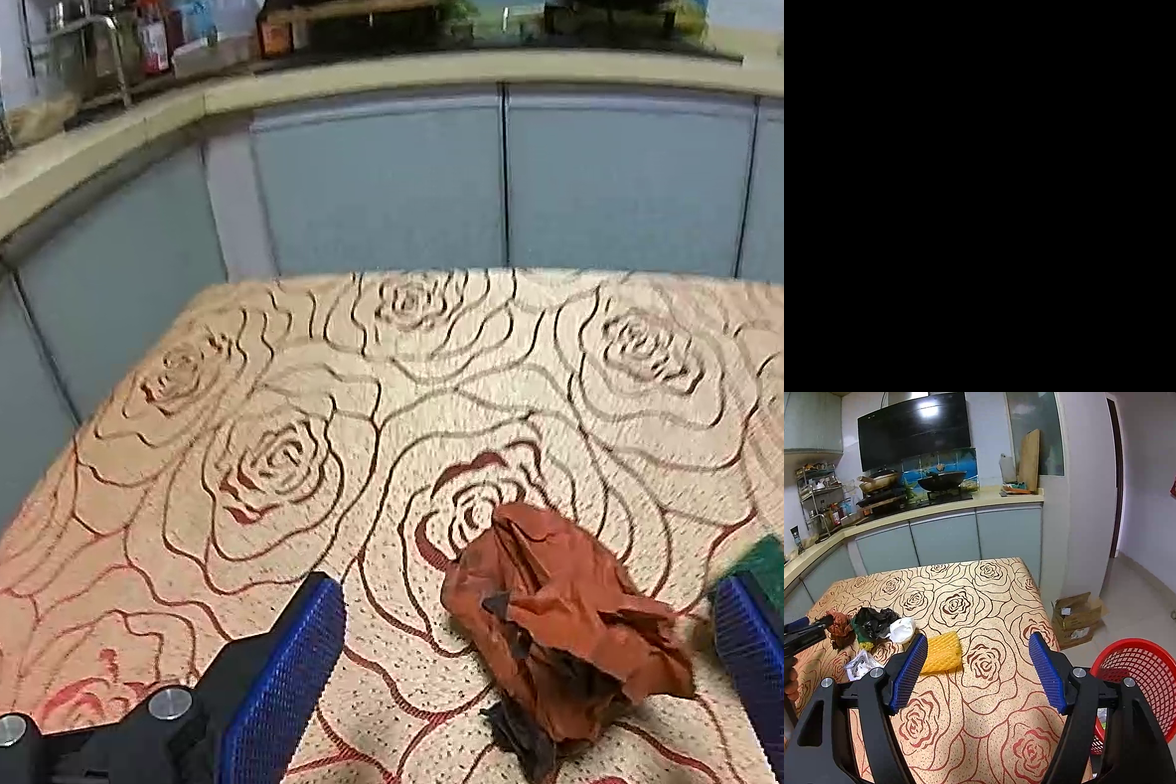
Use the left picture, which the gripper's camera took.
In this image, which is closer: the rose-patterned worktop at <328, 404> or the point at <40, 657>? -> The point at <40, 657> is closer.
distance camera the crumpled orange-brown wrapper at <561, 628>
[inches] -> 5.2 inches from the camera.
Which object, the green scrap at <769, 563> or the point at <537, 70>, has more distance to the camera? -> The point at <537, 70>, by depth.
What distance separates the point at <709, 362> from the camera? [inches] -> 11.3 inches or so.
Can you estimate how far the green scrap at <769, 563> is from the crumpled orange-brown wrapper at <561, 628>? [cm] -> Around 5.9 centimeters, point to point.
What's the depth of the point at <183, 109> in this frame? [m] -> Looks like 0.748 meters.
